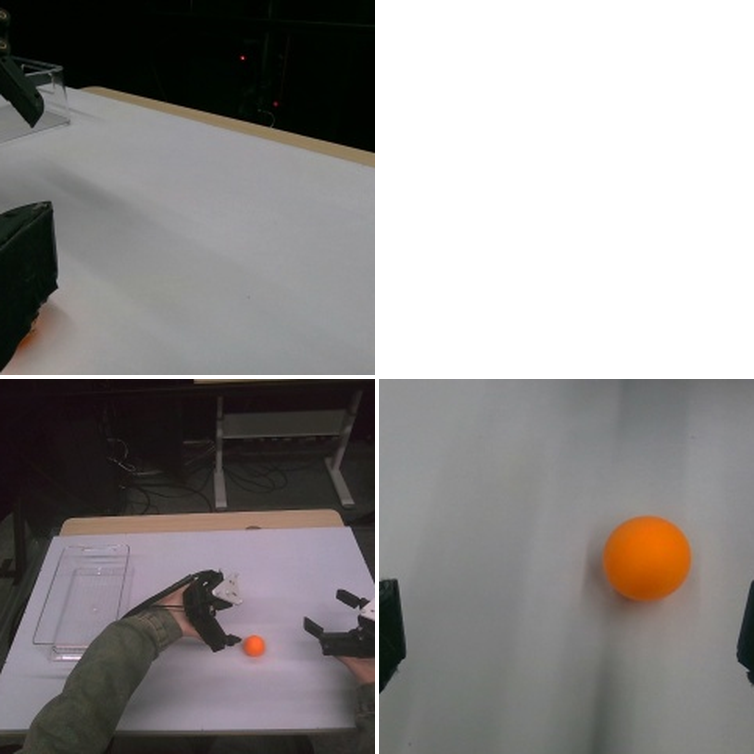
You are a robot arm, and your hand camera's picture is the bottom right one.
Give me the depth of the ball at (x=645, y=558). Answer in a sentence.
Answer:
The distance between the lens and the ball at (x=645, y=558) is 15.0 centimeters.
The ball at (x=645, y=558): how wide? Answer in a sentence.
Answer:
The ball at (x=645, y=558) has a width of 3.9 centimeters.
